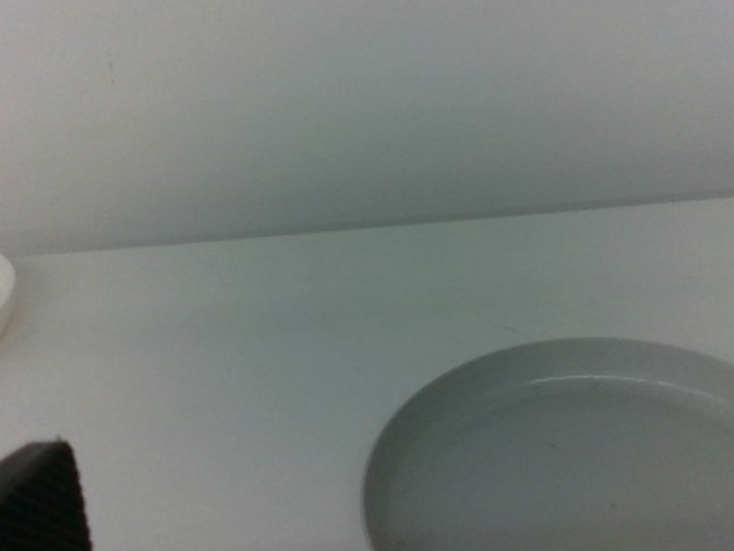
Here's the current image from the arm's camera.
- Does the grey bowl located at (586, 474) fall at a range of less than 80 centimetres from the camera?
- Yes.
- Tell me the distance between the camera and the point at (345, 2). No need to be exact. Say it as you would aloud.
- Fifty-eight centimetres.
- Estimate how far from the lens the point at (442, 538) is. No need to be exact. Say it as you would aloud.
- Thirty-four centimetres.
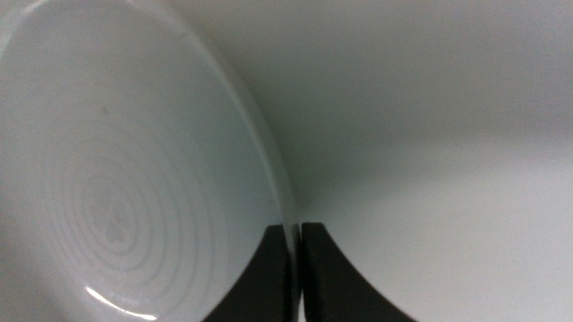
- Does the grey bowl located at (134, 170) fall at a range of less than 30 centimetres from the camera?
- Yes.
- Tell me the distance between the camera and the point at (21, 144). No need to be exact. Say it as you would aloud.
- Nineteen centimetres.
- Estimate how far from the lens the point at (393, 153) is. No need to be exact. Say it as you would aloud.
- Fourteen centimetres.
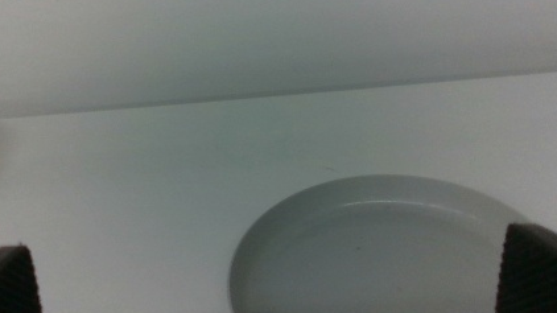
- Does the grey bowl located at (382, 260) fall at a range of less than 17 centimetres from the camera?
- No.
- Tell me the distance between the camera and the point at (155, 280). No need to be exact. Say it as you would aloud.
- Thirty-seven centimetres.
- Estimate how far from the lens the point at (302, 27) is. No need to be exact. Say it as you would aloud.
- Sixty-two centimetres.
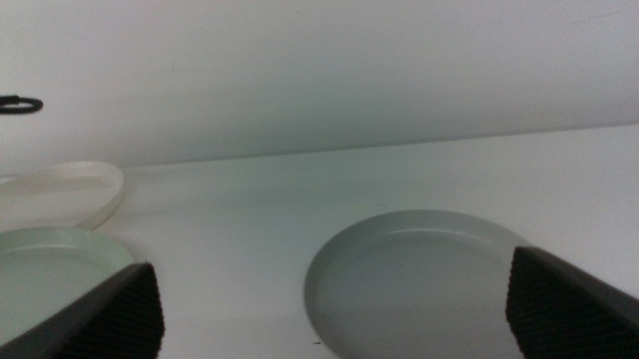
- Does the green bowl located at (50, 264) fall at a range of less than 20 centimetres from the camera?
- No.
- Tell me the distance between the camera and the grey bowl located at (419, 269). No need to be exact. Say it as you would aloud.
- Thirty-eight centimetres.
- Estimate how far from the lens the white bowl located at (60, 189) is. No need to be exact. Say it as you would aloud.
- Fifty-seven centimetres.
